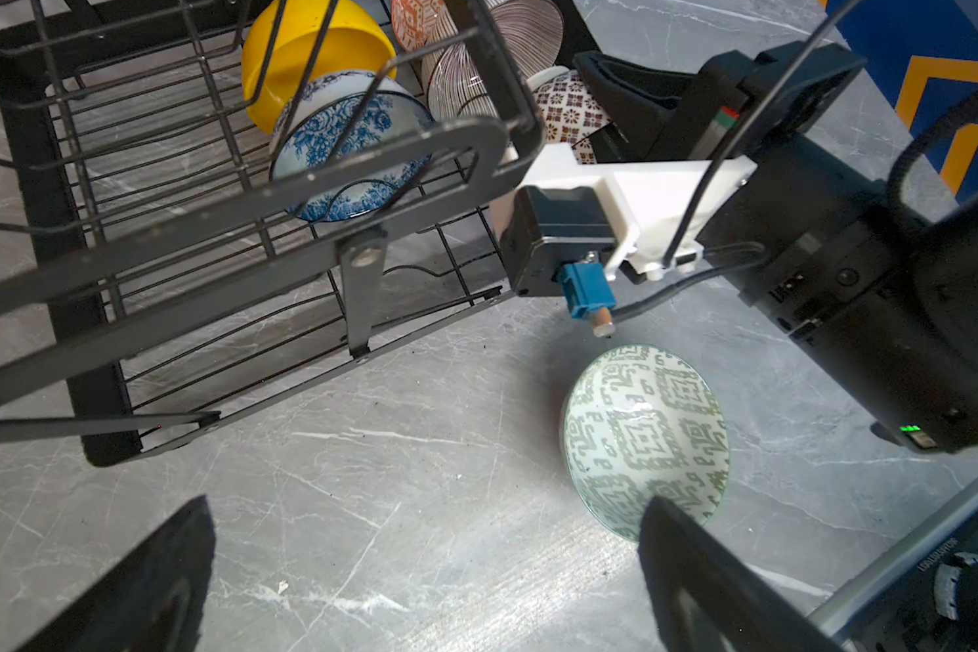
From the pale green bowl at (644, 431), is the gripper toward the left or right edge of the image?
left
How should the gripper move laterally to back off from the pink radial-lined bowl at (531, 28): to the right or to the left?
left
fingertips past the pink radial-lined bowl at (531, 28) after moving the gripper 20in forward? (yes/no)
yes
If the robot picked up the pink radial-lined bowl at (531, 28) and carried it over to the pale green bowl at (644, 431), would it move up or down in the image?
down
